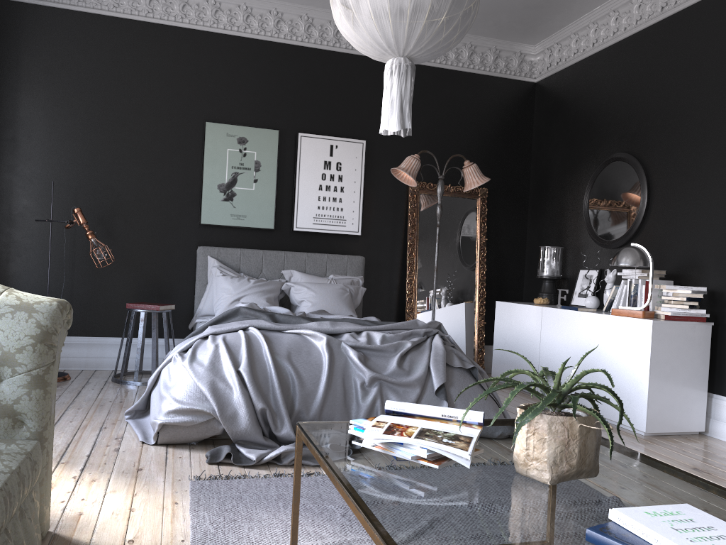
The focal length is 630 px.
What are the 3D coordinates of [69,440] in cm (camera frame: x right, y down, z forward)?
(-179, 95, 385)

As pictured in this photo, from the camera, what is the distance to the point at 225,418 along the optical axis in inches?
147

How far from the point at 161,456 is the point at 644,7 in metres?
5.57

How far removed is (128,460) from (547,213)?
5371 mm

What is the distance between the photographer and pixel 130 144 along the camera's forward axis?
633cm

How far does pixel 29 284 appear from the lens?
20.1 feet

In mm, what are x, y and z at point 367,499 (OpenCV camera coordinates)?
(11, 529, 1548)

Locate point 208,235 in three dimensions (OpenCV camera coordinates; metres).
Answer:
(-1.62, -0.52, 6.58)

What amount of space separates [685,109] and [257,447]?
4443 mm

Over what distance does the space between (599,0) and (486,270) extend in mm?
3061

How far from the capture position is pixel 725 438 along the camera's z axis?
4731mm

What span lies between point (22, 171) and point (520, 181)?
17.7 ft

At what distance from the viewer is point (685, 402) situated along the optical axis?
4.78 metres

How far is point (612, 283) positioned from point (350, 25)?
363 cm

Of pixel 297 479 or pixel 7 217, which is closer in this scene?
pixel 297 479

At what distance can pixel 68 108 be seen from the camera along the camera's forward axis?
6.16 m

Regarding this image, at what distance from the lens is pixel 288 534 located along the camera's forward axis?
8.69ft

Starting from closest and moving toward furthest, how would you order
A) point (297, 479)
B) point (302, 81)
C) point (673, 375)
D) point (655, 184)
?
point (297, 479) < point (673, 375) < point (655, 184) < point (302, 81)

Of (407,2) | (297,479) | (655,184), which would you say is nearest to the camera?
(297,479)

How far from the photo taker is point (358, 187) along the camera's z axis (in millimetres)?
6972

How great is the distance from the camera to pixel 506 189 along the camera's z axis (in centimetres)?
755

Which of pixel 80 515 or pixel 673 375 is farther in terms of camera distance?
pixel 673 375

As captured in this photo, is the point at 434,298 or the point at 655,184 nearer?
the point at 655,184
